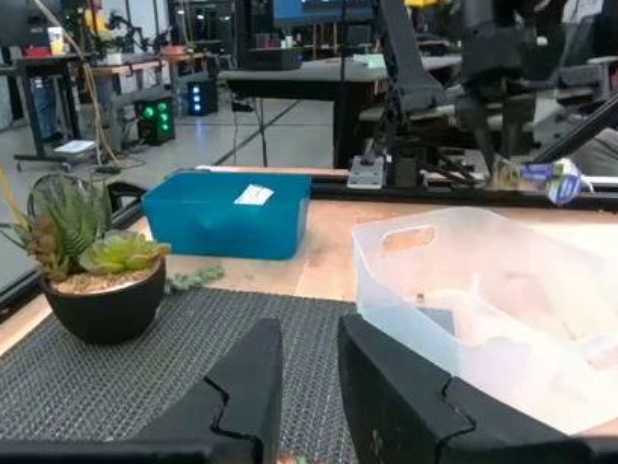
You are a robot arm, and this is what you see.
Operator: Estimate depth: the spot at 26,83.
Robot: Estimated at 3.56m.
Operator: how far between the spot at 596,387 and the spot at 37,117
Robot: Estimated: 4.52m.
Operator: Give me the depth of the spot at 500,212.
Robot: Maybe 0.69m.
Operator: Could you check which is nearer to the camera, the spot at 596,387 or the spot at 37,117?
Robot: I'd say the spot at 596,387.
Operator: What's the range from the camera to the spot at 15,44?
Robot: Close to 3.41m.
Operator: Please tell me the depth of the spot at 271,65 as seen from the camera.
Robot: Roughly 1.26m from the viewpoint.
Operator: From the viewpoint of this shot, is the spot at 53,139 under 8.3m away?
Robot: Yep
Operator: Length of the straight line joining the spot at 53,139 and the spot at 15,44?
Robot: 1.02m or so.
